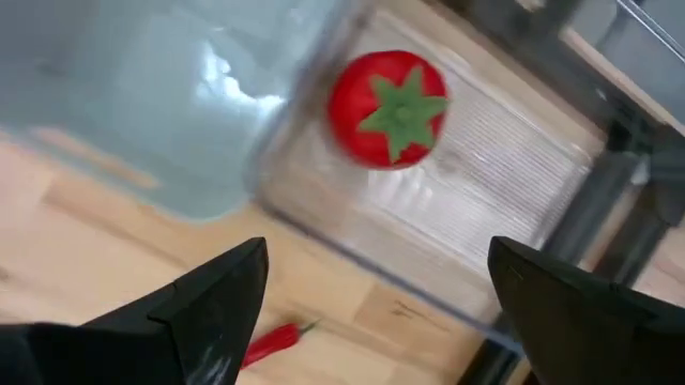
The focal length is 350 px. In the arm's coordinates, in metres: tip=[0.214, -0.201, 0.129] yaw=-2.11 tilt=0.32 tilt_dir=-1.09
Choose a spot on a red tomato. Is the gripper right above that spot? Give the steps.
Red tomato: pixel (386, 109)
Where the gripper would land: (329, 204)
Error right in the picture ≈ 0.020 m
Error up in the picture ≈ 0.054 m
Picture right, in the arm's axes = (cos(yaw), sin(yaw)) = (cos(-2.11), sin(-2.11)) = (-0.513, -0.858)
Picture up, in the arm's axes = (-sin(yaw), cos(yaw)) = (0.858, -0.513)
Move = error right × picture right + error up × picture up = 0.020 × (-0.513, -0.858) + 0.054 × (0.858, -0.513) = (0.036, -0.045) m
Target = tip + move = (0.214, -0.201) + (0.036, -0.045) = (0.250, -0.246) m
Length of the move = √(0.036² + (-0.045)²) = 0.058 m
Lined up (within 0.02 m)? 0.058 ≥ 0.02, so no
